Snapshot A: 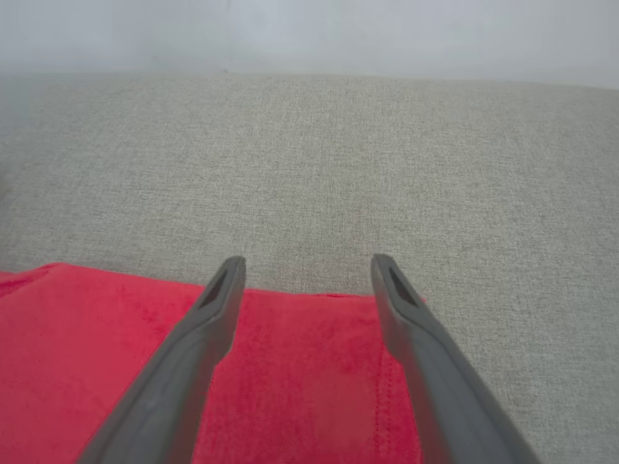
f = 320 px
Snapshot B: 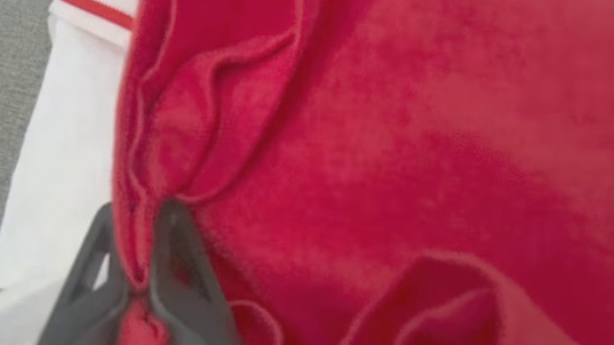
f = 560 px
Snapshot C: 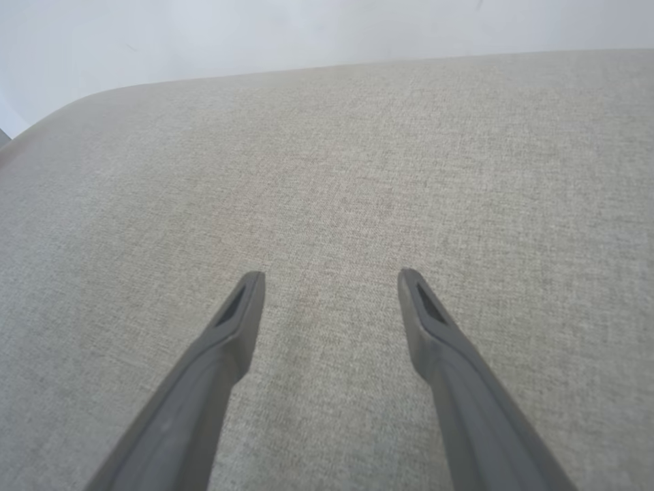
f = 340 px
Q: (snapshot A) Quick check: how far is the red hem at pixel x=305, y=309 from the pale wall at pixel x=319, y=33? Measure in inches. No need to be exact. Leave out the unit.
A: 14
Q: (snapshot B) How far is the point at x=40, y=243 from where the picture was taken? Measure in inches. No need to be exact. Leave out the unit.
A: 5
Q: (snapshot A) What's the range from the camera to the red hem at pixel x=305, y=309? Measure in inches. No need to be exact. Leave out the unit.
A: 6
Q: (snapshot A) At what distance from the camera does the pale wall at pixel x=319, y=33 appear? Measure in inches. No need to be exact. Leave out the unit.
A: 15
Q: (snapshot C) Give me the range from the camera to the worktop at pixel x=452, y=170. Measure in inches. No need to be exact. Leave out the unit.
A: 6
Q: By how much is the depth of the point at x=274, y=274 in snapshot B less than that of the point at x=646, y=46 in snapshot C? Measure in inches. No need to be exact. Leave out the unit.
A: 9
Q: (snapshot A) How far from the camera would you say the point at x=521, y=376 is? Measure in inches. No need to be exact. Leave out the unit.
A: 6
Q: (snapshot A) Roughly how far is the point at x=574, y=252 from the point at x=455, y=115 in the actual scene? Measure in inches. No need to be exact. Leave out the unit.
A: 5
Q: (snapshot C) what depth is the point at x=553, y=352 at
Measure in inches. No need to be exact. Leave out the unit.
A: 4
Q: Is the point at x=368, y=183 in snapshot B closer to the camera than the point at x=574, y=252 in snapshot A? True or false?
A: true
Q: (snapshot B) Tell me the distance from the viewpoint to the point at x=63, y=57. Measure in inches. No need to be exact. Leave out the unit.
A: 6
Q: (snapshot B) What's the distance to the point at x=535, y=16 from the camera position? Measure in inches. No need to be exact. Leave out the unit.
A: 5
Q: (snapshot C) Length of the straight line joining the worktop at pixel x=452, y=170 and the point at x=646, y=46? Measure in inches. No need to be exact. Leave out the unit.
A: 14
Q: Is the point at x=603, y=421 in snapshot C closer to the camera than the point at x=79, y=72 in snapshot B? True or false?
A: true
